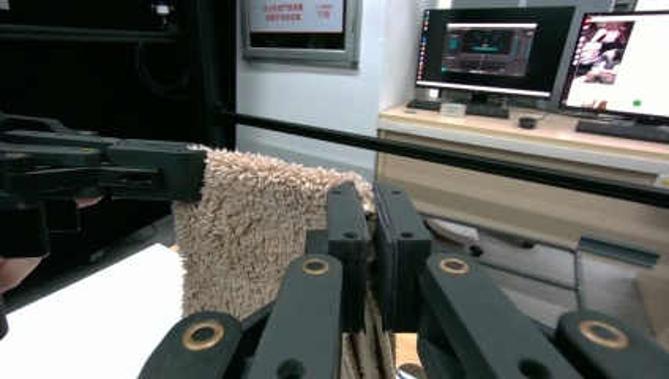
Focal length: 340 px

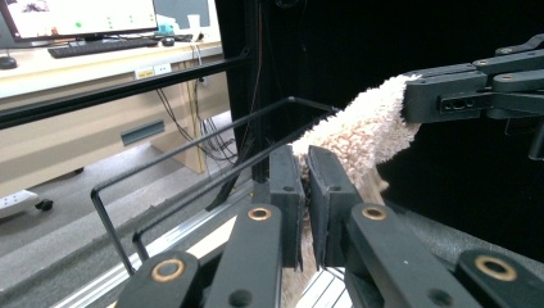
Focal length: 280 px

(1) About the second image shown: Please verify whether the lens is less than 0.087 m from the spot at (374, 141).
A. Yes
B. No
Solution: B
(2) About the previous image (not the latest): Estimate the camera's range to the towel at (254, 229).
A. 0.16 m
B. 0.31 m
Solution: A
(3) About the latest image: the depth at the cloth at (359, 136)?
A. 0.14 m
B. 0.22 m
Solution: A
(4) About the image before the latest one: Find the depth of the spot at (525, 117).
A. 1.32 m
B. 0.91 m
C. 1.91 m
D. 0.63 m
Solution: A
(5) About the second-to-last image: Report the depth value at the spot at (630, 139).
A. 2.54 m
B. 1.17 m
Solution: B
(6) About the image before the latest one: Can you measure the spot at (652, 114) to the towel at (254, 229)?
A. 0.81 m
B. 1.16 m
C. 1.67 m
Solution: C
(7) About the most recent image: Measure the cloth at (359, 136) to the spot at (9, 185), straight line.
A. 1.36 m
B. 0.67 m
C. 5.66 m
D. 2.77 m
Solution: A
